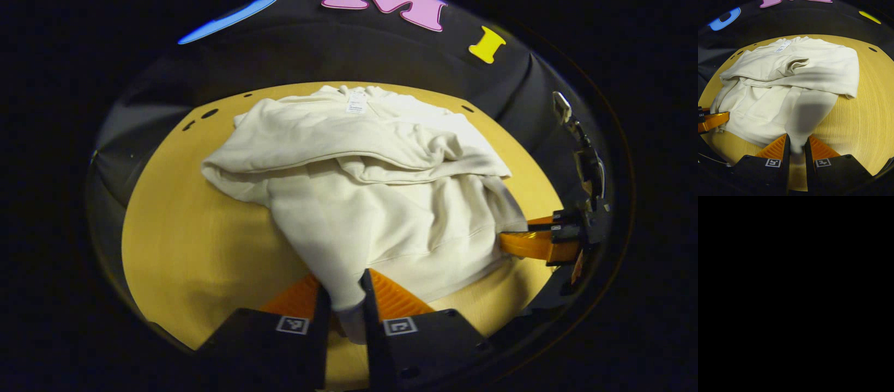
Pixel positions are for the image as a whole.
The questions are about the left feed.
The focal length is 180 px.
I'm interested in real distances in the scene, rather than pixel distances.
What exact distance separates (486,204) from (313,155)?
21.2cm

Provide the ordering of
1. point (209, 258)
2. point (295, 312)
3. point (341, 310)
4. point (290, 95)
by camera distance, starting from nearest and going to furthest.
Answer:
1. point (295, 312)
2. point (341, 310)
3. point (209, 258)
4. point (290, 95)

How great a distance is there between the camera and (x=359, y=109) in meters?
0.304

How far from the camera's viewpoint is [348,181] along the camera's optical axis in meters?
0.186

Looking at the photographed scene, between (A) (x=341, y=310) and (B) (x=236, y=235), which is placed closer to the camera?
(A) (x=341, y=310)

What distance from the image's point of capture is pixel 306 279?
116 millimetres

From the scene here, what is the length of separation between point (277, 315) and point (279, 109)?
0.316 meters

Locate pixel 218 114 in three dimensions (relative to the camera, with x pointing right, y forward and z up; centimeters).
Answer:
(-34.6, 30.8, 25.6)

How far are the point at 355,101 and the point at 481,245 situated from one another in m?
0.372

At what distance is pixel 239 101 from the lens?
13.81 inches

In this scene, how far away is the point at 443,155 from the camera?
0.202m

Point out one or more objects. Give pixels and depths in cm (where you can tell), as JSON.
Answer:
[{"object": "cream sweatshirt", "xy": [376, 184], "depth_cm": 18.6}, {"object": "round wooden table", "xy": [186, 245]}]

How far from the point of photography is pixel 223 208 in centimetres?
16.9

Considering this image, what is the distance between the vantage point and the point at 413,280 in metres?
0.130

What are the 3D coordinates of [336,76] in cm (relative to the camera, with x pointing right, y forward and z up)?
(-4.1, 40.1, 42.4)

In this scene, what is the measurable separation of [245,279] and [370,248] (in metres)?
0.126

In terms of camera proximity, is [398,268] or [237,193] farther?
[237,193]

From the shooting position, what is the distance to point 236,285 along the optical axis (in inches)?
4.88
